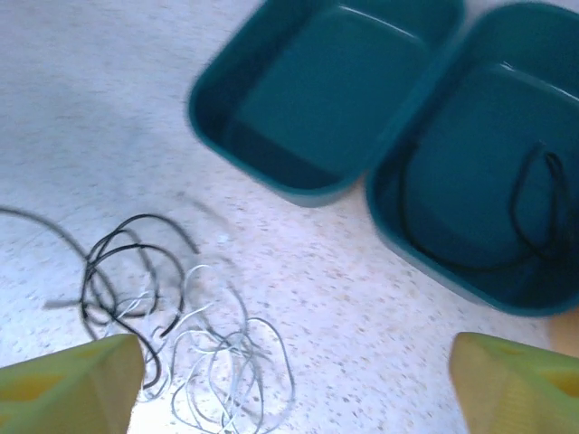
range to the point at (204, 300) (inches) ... 12.2
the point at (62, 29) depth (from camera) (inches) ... 16.8
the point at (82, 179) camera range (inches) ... 14.2
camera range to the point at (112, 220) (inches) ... 13.5
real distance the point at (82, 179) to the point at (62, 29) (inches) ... 8.3
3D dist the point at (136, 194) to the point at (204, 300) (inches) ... 5.0
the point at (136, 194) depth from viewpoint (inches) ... 13.7
